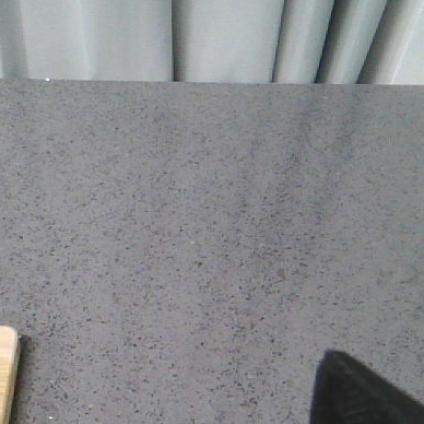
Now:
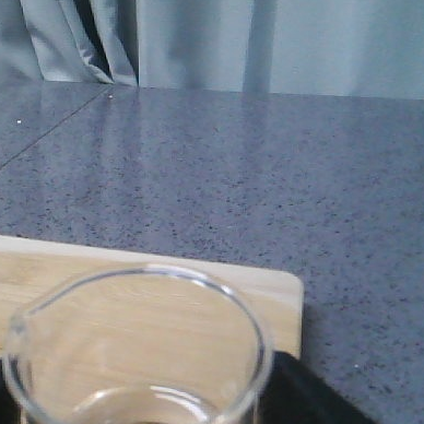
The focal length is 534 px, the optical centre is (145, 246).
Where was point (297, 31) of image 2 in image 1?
[40, 22]
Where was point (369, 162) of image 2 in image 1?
[93, 173]
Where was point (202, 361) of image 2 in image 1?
out of view
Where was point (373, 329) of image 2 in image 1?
[65, 349]
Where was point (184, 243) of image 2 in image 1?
out of view
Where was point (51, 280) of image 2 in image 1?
out of view
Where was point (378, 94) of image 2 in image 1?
[115, 77]
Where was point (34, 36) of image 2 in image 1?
out of view
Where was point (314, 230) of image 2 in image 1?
[42, 260]
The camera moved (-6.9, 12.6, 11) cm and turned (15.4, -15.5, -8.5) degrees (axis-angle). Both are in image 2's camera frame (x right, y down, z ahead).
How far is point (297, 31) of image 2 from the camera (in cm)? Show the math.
In image 1: (40, 22)
Lens distortion: small
With the camera's turn undone = (40, 22) rotated by (-15.4, 15.5, 8.5) degrees = (210, 177)
Shift in y = 177 - 31 = 146 px
Pixels from centre = 177 - 246 = -69 px
Depth = (focal length × move down - pixels from centre × move ahead) / shift = (534 × 12.6 - (-69) × 11) / 146 = (6728.4 - (-759)) / 146 = 7487.4 / 146 = 51.3 cm
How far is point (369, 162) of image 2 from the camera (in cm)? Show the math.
In image 1: (93, 173)
Lens distortion: small
With the camera's turn undone = (93, 173) rotated by (-15.4, 15.5, 8.5) degrees = (240, 322)
Shift in y = 322 - 162 = 160 px
Pixels from centre = 322 - 246 = 76 px
Depth = (focal length × move down - pixels from centre × move ahead) / shift = (534 × 12.6 - 76 × 11) / 160 = (6728.4 - 836) / 160 = 5892.4 / 160 = 36.8 cm
